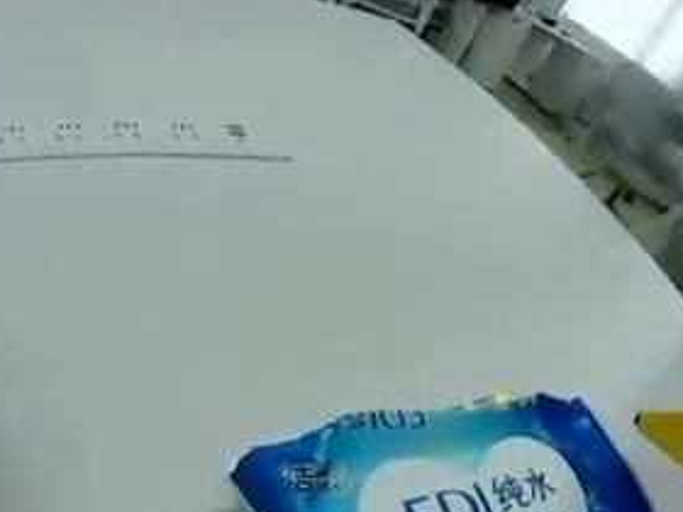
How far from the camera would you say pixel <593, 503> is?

That's 190 mm.

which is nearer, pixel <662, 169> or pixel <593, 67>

Pixel <662, 169> is closer to the camera.

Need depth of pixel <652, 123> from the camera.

Maybe 2295 mm.

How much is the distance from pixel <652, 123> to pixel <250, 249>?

roughly 2715 mm

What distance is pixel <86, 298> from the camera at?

Close to 223 mm.

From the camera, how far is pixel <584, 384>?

Pixel <584, 384> sits about 314 mm away.

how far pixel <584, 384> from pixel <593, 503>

Estimated: 136 mm.

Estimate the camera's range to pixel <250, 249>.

The camera is 290 mm from pixel <250, 249>.

